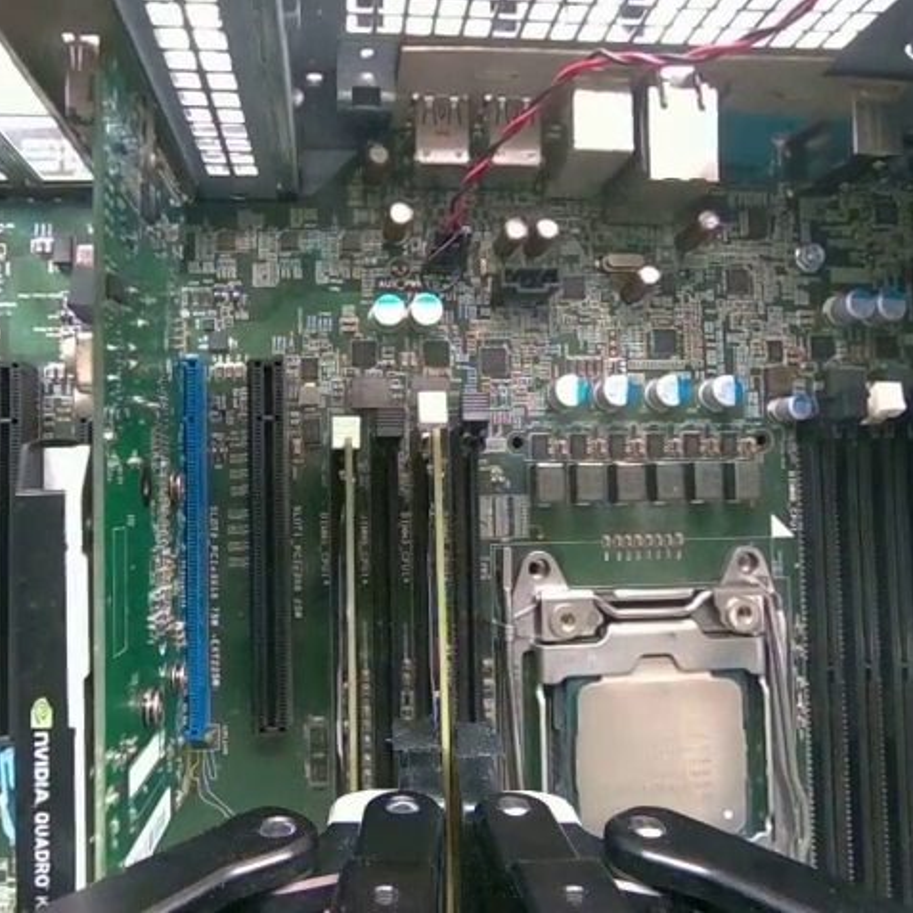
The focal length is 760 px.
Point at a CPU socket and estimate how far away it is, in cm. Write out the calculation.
Position in the image: (657, 712)
Opposite edges: (509, 708), (790, 701)
Size in pixels = sqrt((790 - 509)**2 + (708 - 701)**2) = 281 px
Real size ~ 7.4 cm
Distance = focal length * real size / size in pixels = 760 * 7.4 / 281 = 20.0 cm
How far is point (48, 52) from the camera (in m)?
0.127
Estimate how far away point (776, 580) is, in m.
0.200
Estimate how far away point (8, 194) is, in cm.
18.8
